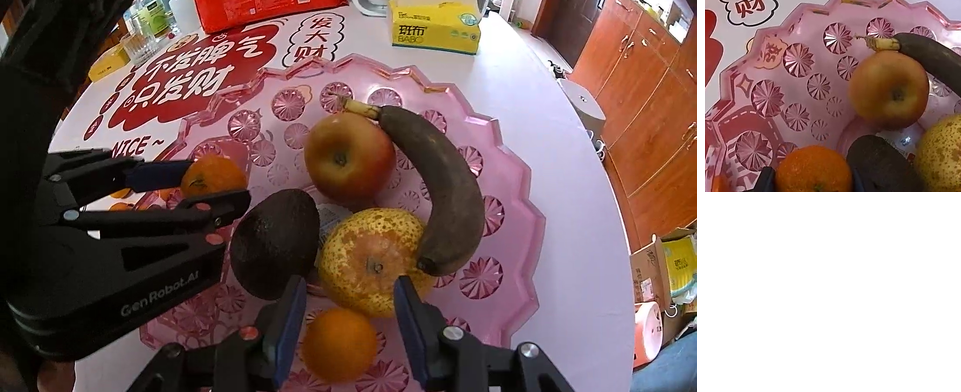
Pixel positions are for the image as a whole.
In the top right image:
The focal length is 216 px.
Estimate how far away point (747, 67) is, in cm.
15.0
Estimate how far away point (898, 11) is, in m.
0.174
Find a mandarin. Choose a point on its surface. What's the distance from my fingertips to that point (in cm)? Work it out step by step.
Where the fingertips would meet: at (810, 174), depth ≈ 13.1 cm
Mandarin: at (814, 184), depth ≈ 9.8 cm
Forward = object depth - fingertip depth = 9.8 - 13.1 = -3.3 cm
Right of the fingertips ≈ 0.2 cm
Down from the fingertips ≈ -0.4 cm
Distance = sqrt(forward^2 + right^2 + down^2) = sqrt((-3.3)^2 + 0.2^2 + (-0.4)^2) = 3.3 cm
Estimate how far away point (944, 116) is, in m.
0.179
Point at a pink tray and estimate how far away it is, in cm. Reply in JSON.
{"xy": [756, 46], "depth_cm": 15.3}
